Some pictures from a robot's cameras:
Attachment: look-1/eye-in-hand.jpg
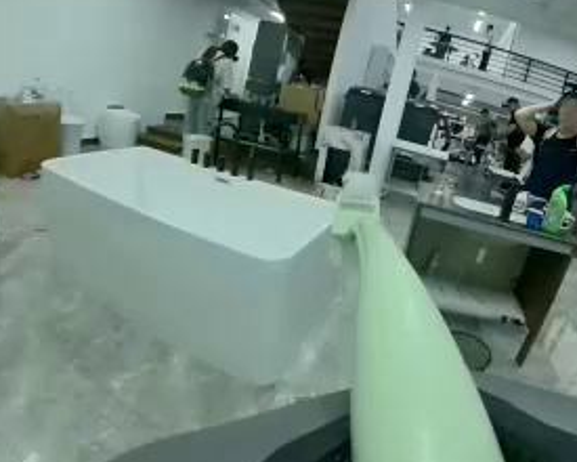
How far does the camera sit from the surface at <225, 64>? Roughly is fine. about 3.7 meters
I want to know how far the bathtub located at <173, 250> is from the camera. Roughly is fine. about 1.2 meters
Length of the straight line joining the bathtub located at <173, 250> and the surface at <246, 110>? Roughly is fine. about 3.1 meters
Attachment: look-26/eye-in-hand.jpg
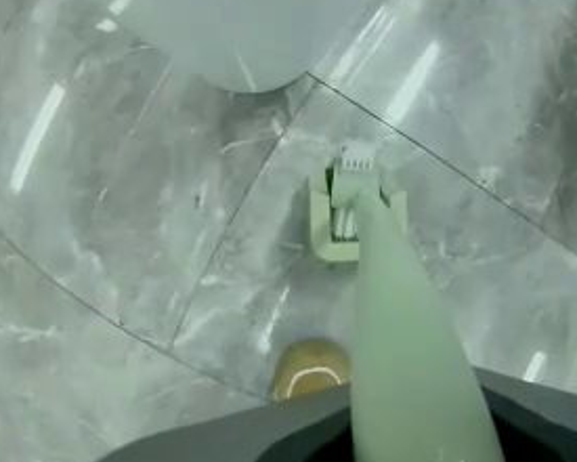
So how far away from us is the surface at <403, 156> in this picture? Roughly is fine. about 0.4 meters
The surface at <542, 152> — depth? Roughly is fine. about 0.4 meters
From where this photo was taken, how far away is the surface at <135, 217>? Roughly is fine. about 0.4 meters
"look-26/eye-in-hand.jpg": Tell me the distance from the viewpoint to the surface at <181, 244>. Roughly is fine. about 0.4 meters
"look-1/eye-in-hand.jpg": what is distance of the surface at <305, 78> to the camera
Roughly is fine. about 5.2 meters
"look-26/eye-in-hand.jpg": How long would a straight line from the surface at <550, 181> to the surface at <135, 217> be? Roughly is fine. about 0.6 meters
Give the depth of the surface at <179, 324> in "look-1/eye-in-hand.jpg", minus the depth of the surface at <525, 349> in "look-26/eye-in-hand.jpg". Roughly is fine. 1.0 meters
